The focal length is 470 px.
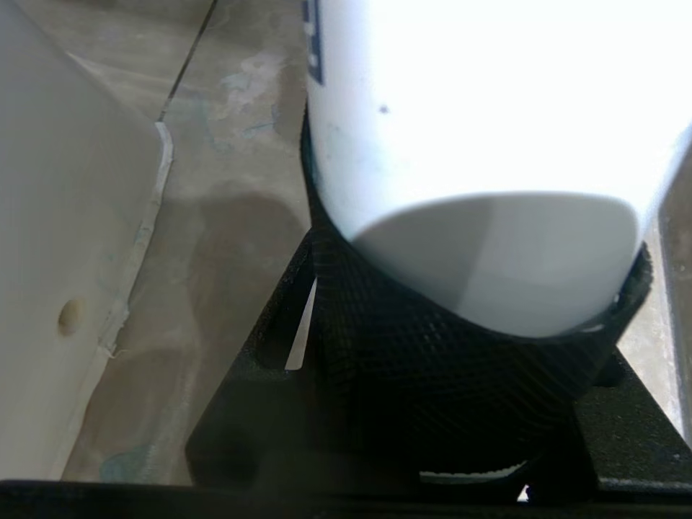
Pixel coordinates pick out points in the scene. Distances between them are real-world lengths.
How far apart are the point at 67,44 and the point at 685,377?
410mm

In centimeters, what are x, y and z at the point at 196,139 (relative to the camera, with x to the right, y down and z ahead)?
(-8.9, -7.1, 28.3)

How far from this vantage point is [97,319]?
0.226 meters

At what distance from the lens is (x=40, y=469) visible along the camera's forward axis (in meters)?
0.200

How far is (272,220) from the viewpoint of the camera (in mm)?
264

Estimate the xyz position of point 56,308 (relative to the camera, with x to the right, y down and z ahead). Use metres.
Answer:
(-0.119, 0.020, 0.198)

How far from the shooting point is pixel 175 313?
0.242 m

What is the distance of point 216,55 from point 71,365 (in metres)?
0.209

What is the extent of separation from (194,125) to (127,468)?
0.622 feet

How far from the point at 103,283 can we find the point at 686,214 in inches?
11.89

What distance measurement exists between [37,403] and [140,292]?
0.069 m

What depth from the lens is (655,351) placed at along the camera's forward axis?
0.736 feet

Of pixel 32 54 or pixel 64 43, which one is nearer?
pixel 32 54

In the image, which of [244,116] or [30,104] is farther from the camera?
[244,116]

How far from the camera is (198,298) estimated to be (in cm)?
24.5

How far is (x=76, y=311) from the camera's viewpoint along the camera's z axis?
20.9 cm

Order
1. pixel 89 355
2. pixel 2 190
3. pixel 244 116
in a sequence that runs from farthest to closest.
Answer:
pixel 244 116
pixel 89 355
pixel 2 190

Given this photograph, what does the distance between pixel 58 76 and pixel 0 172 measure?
0.046m

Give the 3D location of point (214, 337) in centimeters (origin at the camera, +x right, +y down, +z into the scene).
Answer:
(-6.6, 3.9, 23.8)

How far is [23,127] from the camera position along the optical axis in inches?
6.64

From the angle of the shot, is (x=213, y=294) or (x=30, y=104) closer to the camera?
(x=30, y=104)

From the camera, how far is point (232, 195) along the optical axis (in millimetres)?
269

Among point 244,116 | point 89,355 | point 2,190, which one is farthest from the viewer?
point 244,116
